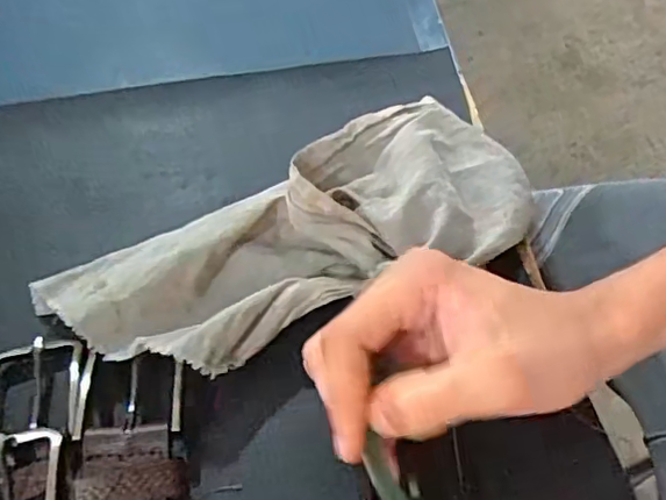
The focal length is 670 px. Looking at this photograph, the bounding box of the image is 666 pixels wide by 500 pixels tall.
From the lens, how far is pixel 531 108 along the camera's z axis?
5.075ft

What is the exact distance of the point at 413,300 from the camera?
24.3 centimetres

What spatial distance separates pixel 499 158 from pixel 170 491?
21.6 centimetres

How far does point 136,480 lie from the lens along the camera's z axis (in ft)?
0.861

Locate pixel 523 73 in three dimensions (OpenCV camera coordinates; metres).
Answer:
(0.469, -0.433, 1.612)

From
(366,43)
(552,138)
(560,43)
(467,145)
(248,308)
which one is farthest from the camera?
(560,43)

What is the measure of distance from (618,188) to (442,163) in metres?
0.269

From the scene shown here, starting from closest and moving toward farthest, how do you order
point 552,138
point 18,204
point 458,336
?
1. point 458,336
2. point 18,204
3. point 552,138

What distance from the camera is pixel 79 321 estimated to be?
0.995ft

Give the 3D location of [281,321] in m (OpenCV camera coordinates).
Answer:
(-0.023, 0.032, 0.303)

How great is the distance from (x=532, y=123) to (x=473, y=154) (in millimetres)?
1275

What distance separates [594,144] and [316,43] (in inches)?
37.24

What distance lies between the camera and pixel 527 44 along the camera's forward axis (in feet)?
5.485

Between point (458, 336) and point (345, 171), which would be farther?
point (345, 171)

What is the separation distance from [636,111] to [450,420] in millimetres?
1551

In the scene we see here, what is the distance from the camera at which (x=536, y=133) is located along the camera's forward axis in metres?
1.507

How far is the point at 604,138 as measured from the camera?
4.922ft

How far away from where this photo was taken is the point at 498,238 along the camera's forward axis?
0.305 m

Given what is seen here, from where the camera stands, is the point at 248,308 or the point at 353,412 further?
the point at 248,308

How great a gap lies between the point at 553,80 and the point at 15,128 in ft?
4.694

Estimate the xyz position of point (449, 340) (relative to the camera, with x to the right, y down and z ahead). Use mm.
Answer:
(41, 32, 231)

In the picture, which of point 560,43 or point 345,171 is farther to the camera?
point 560,43

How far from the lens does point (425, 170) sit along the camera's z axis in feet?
1.050
